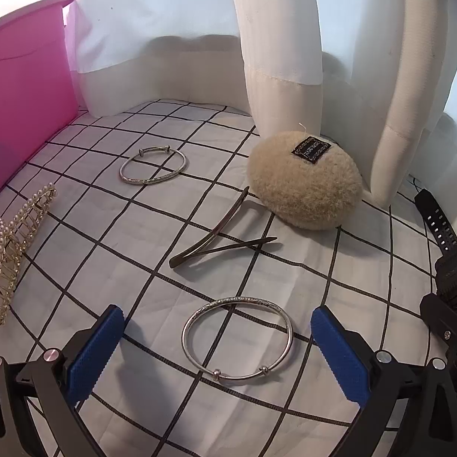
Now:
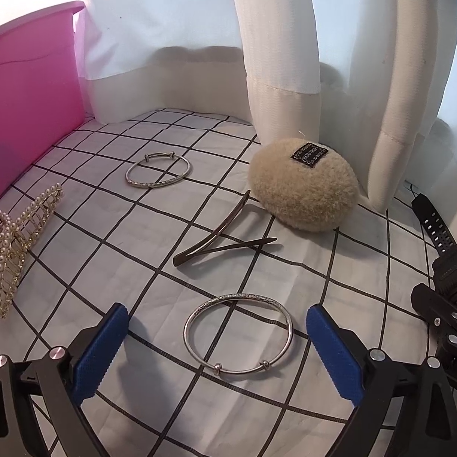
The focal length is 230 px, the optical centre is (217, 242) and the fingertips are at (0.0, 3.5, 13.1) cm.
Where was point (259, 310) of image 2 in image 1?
[258, 313]
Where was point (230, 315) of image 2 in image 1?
[229, 318]
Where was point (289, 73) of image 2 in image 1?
[290, 62]
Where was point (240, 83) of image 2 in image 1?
[238, 73]
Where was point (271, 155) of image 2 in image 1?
[271, 150]
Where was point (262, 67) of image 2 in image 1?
[261, 57]
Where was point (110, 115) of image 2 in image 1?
[104, 108]
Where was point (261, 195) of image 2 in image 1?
[261, 192]
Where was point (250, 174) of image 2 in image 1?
[249, 170]
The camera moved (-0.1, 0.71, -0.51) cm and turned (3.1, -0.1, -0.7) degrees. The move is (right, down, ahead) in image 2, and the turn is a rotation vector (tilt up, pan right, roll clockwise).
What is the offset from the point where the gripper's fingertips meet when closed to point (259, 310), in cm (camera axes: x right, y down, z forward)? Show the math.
In image 1: (258, 313)
Lens distortion: small
Without the rotation = (258, 313) rotated by (-3.1, 0.1, 0.7) degrees = (258, 327)
Shift in y = 327 − 310 = 17 px
Pixels from centre = 327 − 242 = 85 px
Depth = (focal length × move down − pixels from centre × move ahead) ÷ shift = (230 × 0.71 − 85 × (-0.51)) ÷ 17 = (163.3 − (-43.35)) ÷ 17 = 206.65 ÷ 17 = 12.2 cm
Right of the camera ≈ 2.3 cm
Down from the camera ≈ 3.7 cm
Offset = (right, down, depth) − fingertips = (2.3, 3.7, 12.2) − (0.0, 3.5, 13.1) = (2.3, 0.2, -0.9) cm
Would the fingertips close on that exact spot? maybe
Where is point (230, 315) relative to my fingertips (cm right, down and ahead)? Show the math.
In image 1: (229, 318)
Lens distortion: small
Without the rotation = (229, 318) rotated by (-3.1, 0.1, 0.7) degrees = (229, 332)
Shift in y = 332 − 315 = 17 px
Pixels from centre = 332 − 242 = 90 px
Depth = (focal length × move down − pixels from centre × move ahead) ÷ shift = (230 × 0.71 − 90 × (-0.51)) ÷ 17 = (163.3 − (-45.9)) ÷ 17 = 209.2 ÷ 17 = 12.3 cm
Right of the camera = (x − centre x) × depth ÷ focal length = (230 − 217) × 12.3 ÷ 230 = 0.7 cm
Down from the camera = (y − centre y) × depth ÷ focal length = (315 − 242) × 12.3 ÷ 230 = 3.9 cm
Offset = (right, down, depth) − fingertips = (0.7, 3.9, 12.3) − (0.0, 3.5, 13.1) = (0.7, 0.4, -0.8) cm
Would the fingertips close on that exact spot? yes
